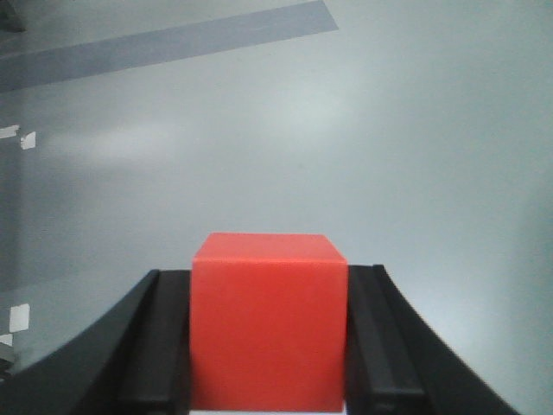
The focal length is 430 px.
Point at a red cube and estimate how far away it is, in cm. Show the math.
Location: (270, 293)
Edge pixels: (190, 321), (344, 323)
Apparent size = √((344 − 190)² + (323 − 321)²) = 154 px
Real size ≈ 3.5 cm
Distance = focal length × real size / apparent size = 430 × 3.5 / 154 = 9.8 cm
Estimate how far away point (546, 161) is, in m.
1.295
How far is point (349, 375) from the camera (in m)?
0.093
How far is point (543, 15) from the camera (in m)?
1.622
